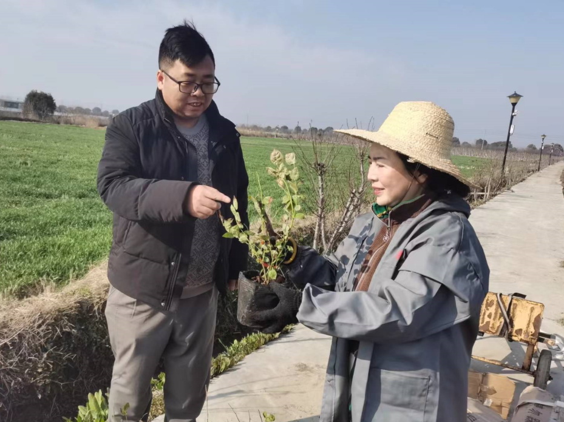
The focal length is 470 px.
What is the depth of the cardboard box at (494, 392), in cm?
285.9
